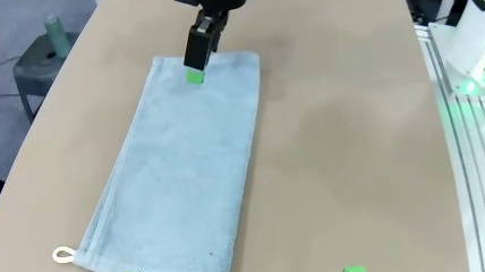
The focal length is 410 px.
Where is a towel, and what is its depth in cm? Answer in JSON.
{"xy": [187, 167], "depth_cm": 50.8}
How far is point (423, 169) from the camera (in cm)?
50.4
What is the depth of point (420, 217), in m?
0.466
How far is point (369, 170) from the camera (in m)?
0.503
